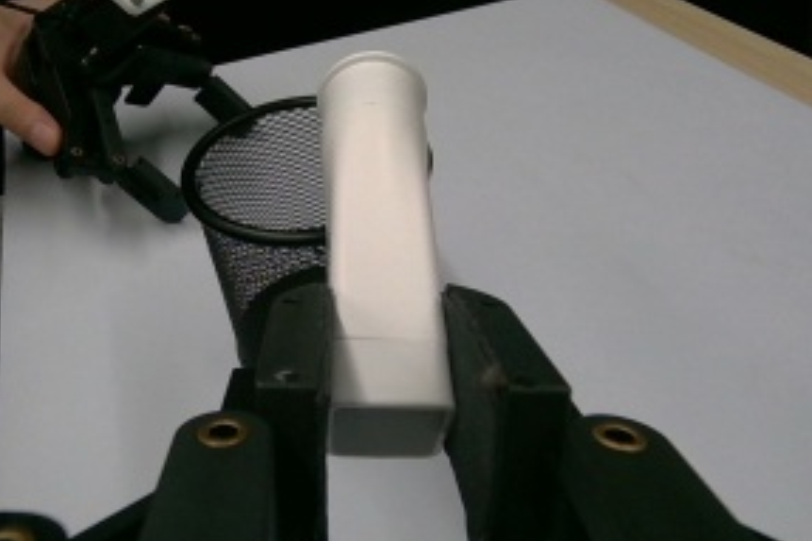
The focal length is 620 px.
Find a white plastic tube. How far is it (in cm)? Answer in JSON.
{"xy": [394, 397], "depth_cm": 8.8}
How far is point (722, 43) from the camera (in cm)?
48.2
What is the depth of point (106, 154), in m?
0.326
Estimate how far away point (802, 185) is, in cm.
33.8
